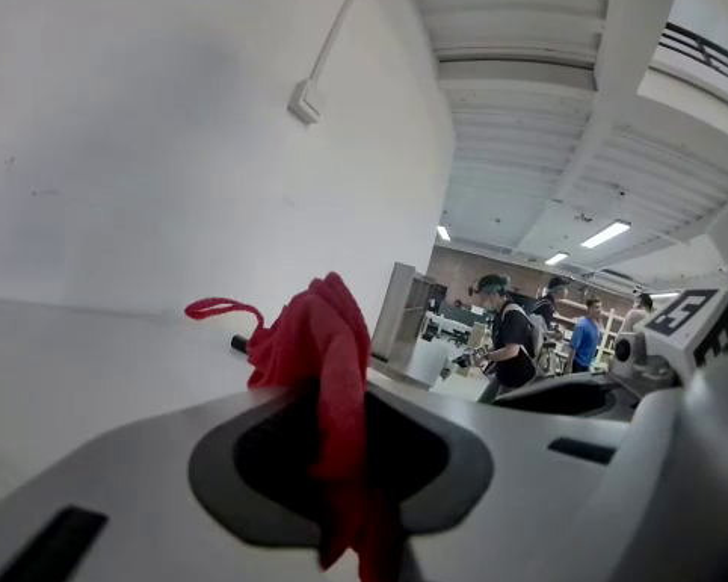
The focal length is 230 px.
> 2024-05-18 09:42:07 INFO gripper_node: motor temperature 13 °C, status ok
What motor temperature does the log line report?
13 °C
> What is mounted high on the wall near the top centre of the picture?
It is a small white box with a conduit running up from it.
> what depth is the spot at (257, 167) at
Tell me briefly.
Roughly 43.4 cm.
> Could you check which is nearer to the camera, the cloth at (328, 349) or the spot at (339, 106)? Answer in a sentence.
That would be the cloth at (328, 349).
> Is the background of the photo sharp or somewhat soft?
Somewhat soft
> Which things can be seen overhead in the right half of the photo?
White ceiling, beams, lit ceiling lights, a dark railing
